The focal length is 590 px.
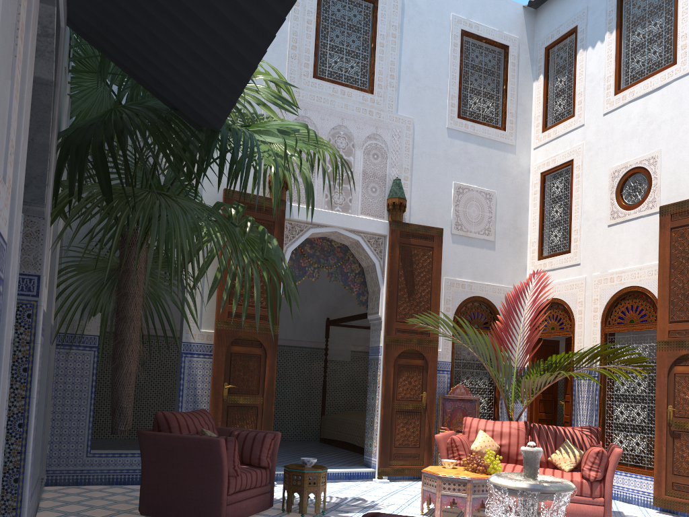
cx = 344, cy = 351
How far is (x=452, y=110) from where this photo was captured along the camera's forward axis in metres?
6.19

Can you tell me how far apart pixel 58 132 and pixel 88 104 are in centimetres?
105

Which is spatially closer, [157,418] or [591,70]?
[157,418]

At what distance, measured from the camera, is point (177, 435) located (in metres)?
3.59

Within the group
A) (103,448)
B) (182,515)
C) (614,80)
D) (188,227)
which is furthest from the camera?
(103,448)

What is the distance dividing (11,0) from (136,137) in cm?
281

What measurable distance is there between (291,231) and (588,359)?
9.15 feet

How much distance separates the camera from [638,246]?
17.2 ft

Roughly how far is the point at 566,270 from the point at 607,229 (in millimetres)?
590

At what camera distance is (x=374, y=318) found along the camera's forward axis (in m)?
5.91

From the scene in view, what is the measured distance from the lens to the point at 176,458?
11.9 ft

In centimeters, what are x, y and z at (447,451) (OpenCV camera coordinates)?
(81, 79, 467)

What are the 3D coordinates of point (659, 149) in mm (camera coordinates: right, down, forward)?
(2727, -1755, 5109)

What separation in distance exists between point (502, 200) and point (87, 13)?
4.77 m

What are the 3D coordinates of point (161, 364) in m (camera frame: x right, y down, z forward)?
(-2.35, 0.17, 7.57)

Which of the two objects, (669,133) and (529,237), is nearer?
(669,133)

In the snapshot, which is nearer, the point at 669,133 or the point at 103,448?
the point at 669,133

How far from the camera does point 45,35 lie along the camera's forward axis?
2.34 metres

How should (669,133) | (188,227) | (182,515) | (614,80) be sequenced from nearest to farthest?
(188,227)
(182,515)
(669,133)
(614,80)

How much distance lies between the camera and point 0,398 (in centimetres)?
138

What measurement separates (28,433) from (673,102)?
17.9 ft

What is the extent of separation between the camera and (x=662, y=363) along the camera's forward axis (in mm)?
4816

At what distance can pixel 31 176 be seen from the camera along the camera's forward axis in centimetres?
247
